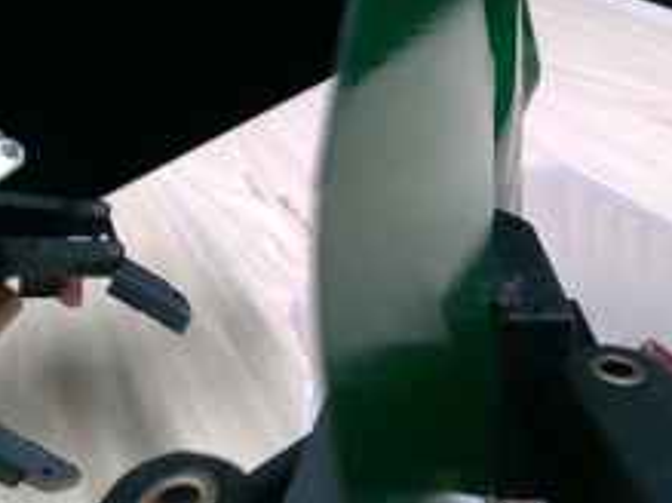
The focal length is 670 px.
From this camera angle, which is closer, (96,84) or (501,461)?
(501,461)

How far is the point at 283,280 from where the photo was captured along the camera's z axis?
40.5 cm

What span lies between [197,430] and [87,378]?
0.087m

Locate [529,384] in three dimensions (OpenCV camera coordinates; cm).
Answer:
(2.2, 1.5, 7.6)

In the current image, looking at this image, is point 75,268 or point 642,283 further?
point 75,268

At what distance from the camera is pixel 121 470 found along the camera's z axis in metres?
0.346

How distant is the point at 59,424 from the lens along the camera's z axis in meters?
0.379

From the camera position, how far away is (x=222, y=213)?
1.530 feet

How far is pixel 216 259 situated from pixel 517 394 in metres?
0.372

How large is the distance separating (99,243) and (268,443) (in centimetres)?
12.3

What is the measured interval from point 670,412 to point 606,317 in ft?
0.817

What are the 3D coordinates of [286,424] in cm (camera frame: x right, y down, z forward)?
(-2.3, 8.4, 33.6)

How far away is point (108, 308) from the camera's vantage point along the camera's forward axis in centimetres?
43.4

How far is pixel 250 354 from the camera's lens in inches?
14.70

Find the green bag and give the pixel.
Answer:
[424, 222]

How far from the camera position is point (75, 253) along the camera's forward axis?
307mm

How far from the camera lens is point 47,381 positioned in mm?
404

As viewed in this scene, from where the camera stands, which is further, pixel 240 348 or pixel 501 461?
pixel 240 348
